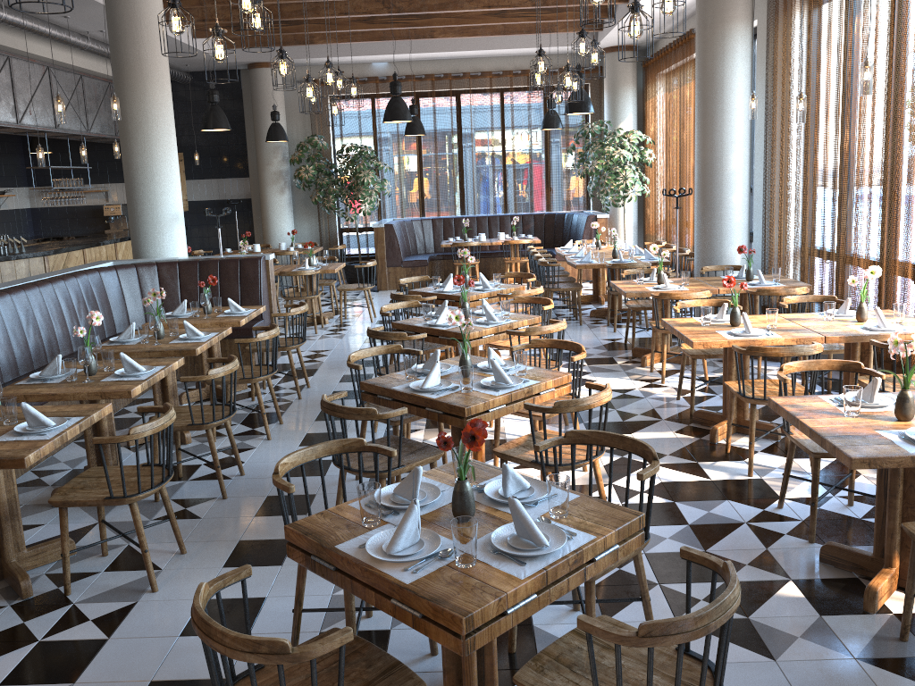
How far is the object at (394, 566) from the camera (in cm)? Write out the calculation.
Opposite edges: (336, 547), (452, 542)
Physical size ≈ 35.3 cm
Size in pixels = sqrt((452 - 336)^2 + (547 - 542)^2) = 116 px
Focal length ≈ 790 px
Depth = focal length * physical size / size in pixels = 790 * 35.3 / 116 = 240.4 cm
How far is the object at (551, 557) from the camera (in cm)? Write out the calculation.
Opposite edges: (478, 559), (594, 536)
Physical size ≈ 36.1 cm
Size in pixels = sqrt((594 - 478)^2 + (559 - 536)^2) = 118 px
Depth = focal length * physical size / size in pixels = 790 * 36.1 / 118 = 241.7 cm
